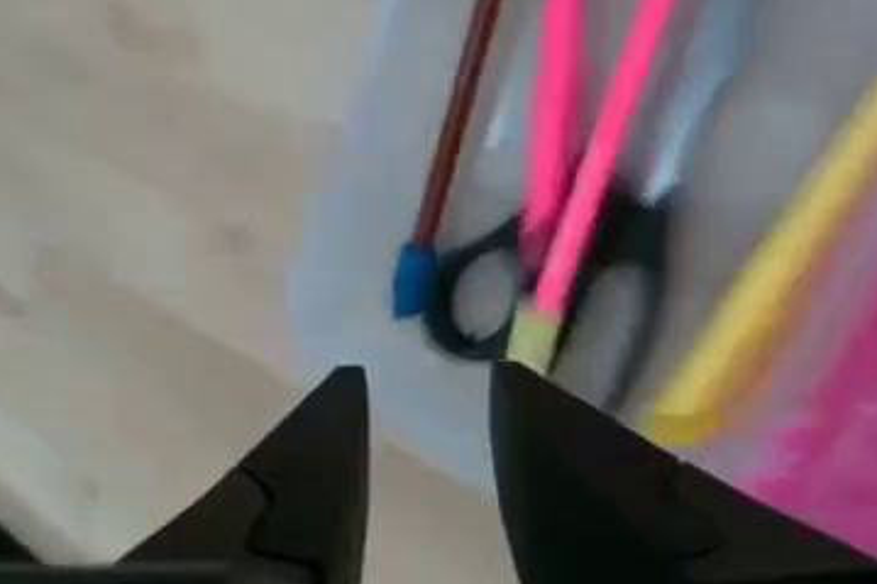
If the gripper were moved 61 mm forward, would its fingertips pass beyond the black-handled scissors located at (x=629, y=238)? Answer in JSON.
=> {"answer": false}
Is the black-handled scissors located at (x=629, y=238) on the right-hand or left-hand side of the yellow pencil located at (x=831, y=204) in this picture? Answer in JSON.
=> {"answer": "left"}
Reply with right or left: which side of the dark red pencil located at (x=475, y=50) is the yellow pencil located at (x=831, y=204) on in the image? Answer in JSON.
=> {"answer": "right"}
